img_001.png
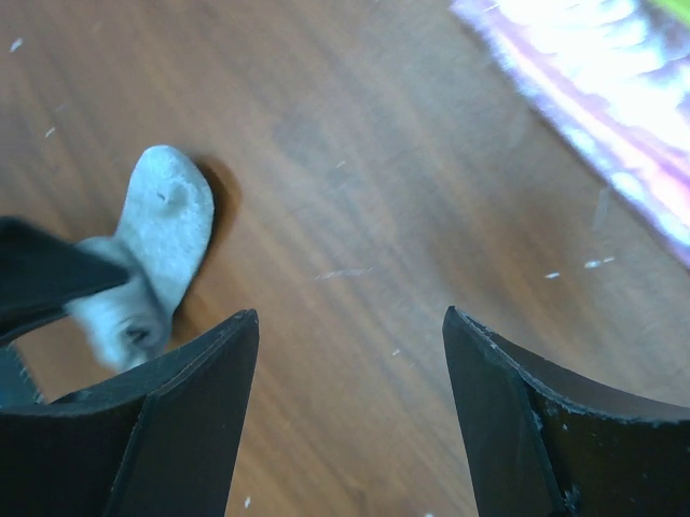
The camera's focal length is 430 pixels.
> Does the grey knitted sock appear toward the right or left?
left
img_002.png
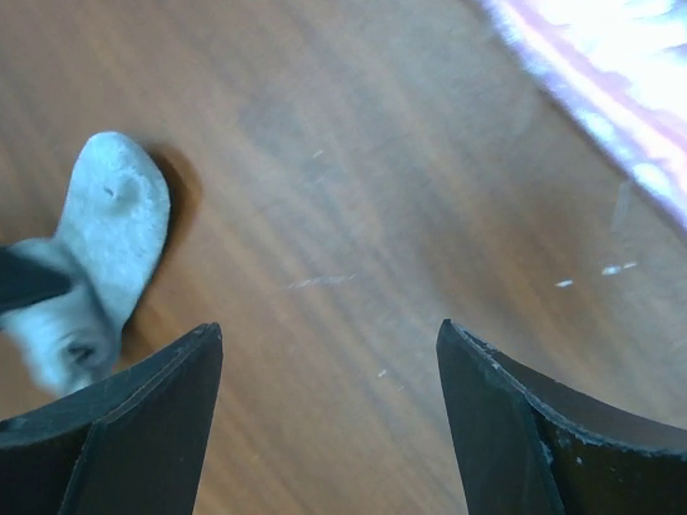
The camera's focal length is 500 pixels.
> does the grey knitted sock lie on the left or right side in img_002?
left
